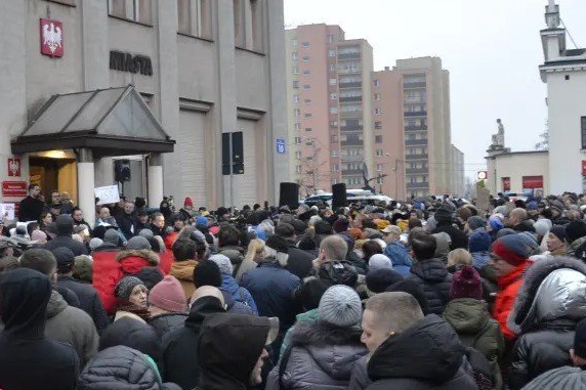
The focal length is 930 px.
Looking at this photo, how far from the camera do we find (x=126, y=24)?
28.6m

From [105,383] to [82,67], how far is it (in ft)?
79.0

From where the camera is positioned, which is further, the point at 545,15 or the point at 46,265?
the point at 545,15

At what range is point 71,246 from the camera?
1011cm

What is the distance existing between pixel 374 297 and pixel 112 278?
474 centimetres

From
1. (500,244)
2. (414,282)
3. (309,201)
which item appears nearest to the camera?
(414,282)

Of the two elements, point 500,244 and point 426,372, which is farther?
point 500,244

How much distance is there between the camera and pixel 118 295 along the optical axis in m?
7.23

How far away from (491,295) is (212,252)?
447 centimetres

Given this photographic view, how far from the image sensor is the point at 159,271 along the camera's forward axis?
26.6 feet

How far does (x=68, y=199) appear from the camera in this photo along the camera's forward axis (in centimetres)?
2006

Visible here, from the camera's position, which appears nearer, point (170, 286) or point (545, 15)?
point (170, 286)

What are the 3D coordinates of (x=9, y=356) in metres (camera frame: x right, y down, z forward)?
(-1.46, 0.83, 4.64)

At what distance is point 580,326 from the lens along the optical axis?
4330 mm

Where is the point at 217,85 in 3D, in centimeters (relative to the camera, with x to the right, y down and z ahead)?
(-270, -389, 3320)

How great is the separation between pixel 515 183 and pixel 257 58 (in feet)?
140

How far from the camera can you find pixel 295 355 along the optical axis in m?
5.31

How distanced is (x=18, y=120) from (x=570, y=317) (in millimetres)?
20448

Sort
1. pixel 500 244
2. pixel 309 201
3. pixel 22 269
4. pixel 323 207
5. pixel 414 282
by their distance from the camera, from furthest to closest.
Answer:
pixel 309 201, pixel 323 207, pixel 500 244, pixel 414 282, pixel 22 269

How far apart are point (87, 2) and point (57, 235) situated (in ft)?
54.1

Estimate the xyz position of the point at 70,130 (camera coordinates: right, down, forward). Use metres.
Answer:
(-5.56, -1.62, 22.87)

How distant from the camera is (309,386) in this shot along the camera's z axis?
5.17m

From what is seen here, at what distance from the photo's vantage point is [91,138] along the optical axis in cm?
2259
